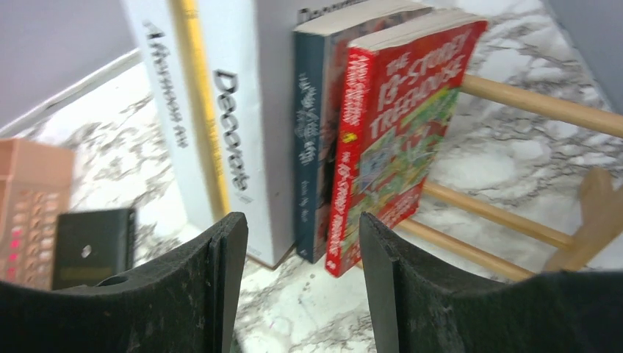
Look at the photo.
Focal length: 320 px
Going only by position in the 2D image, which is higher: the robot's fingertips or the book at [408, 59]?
The book at [408, 59]
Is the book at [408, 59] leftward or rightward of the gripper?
Right
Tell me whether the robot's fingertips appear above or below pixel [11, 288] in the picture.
Above
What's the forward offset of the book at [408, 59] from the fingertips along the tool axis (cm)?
About 8.5 centimeters
